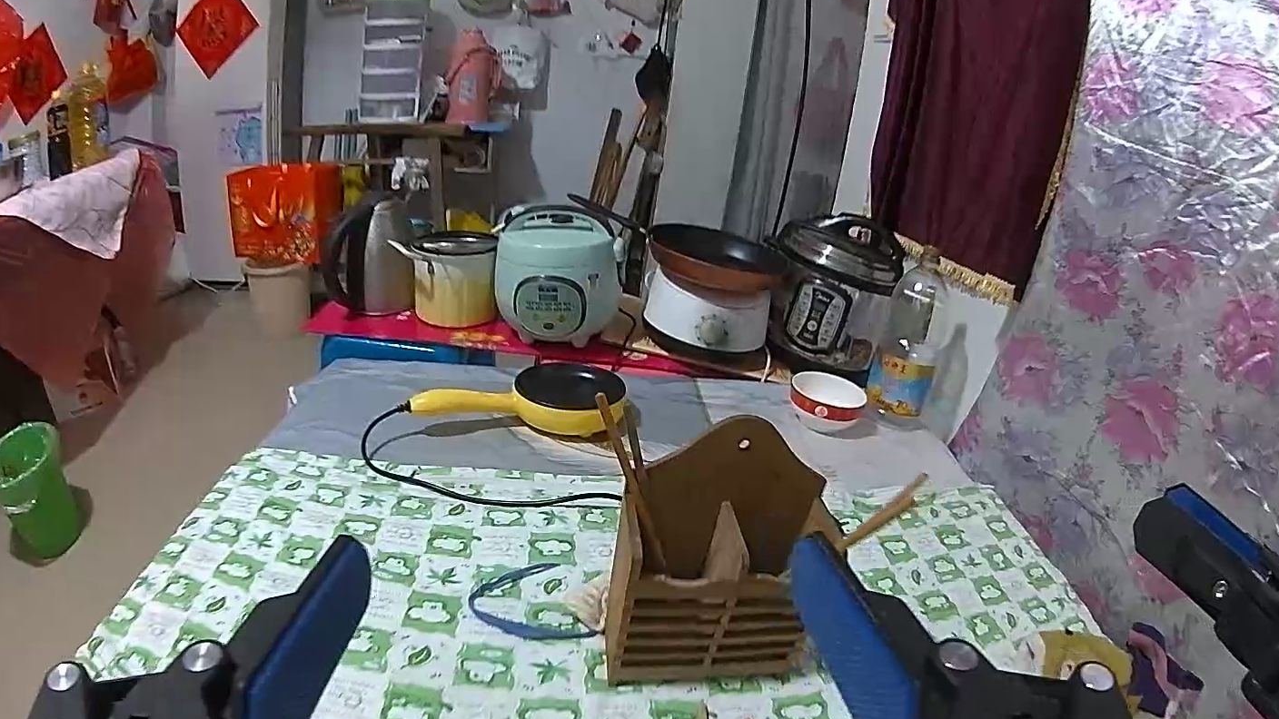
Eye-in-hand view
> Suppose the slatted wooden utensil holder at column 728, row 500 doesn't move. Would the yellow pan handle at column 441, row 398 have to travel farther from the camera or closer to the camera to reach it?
closer
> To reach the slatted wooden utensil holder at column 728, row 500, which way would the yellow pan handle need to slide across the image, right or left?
right
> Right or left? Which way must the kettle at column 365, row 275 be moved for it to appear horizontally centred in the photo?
right
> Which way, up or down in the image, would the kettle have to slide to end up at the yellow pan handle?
down
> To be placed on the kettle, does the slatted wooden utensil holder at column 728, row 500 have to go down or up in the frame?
up
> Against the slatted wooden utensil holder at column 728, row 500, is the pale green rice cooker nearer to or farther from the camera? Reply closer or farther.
farther
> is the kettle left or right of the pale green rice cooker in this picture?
left
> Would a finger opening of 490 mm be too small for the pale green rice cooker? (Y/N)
N
